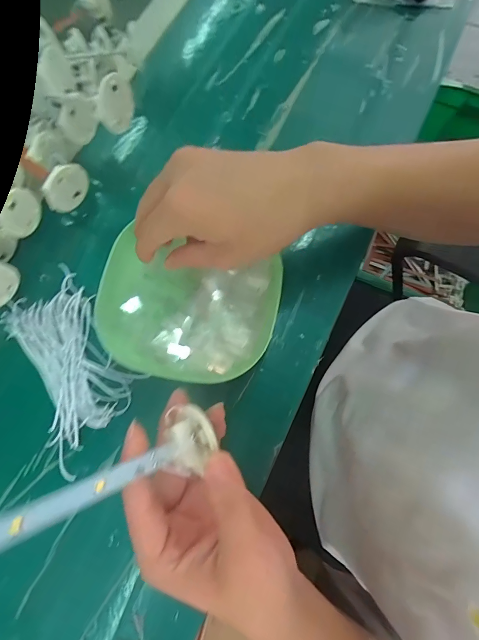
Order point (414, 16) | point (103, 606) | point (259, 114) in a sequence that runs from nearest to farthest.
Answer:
point (103, 606)
point (259, 114)
point (414, 16)

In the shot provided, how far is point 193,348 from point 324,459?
0.250m

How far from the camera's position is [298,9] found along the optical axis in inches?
15.47

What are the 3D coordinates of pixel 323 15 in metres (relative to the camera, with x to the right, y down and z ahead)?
(0.096, -0.348, 0.381)

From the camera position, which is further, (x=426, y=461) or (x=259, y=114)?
(x=259, y=114)

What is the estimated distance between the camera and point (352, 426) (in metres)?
0.347

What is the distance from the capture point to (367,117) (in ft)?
1.231

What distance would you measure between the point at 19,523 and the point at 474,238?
36.2 cm

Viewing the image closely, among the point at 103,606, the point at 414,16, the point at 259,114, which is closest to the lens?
the point at 103,606

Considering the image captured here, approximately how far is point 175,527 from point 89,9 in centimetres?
52.7

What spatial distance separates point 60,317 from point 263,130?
0.267 meters

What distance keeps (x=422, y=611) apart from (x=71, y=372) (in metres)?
0.295

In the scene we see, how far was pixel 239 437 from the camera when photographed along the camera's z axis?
26.5 centimetres

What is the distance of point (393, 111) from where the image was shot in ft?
1.210

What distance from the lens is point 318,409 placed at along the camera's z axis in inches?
17.21

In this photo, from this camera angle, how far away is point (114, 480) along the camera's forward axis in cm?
16.0

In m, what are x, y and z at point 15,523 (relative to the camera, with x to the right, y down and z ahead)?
(-0.090, 0.082, 0.134)

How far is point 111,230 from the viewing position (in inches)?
13.76

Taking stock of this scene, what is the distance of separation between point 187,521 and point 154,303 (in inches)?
6.66

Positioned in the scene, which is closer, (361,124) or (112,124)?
(112,124)

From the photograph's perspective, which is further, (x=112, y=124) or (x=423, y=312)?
(x=423, y=312)

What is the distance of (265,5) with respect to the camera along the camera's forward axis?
1.262 ft

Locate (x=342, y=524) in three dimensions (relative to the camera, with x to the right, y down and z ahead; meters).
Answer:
(0.109, 0.217, 0.354)
